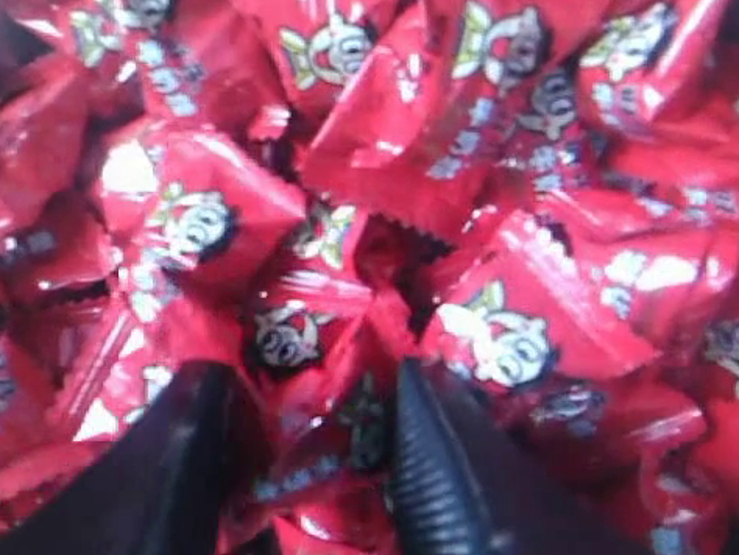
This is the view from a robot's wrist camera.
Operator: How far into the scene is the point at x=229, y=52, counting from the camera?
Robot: 11.7 centimetres
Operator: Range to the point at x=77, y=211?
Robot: 13.5 centimetres
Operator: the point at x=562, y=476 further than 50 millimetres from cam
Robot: yes
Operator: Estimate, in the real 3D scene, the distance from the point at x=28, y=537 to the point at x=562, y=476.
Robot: 8.1 centimetres
